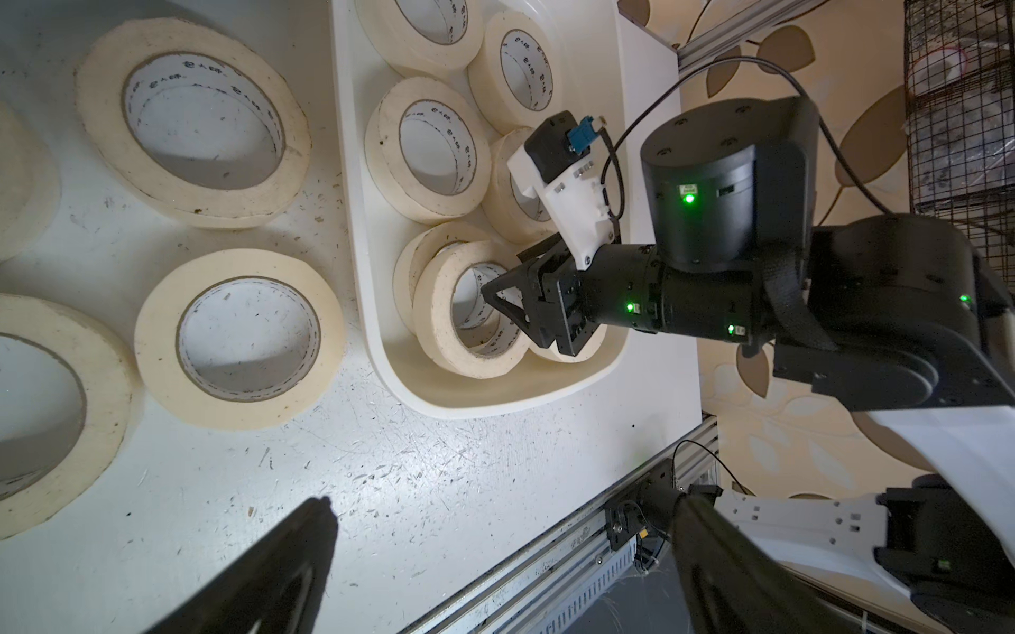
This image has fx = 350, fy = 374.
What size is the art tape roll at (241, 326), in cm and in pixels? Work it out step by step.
True size ≈ 11.2 cm
Edges: (240, 249), (240, 429)
Size in pixels = 429 - 249 = 180 px
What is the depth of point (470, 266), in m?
0.302
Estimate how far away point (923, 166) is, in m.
0.508
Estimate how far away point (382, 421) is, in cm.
32.7
